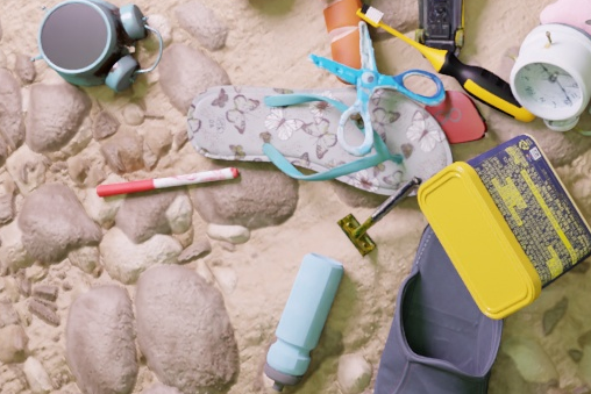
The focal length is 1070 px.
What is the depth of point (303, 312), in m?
0.984
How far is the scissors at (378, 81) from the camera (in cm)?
99.2
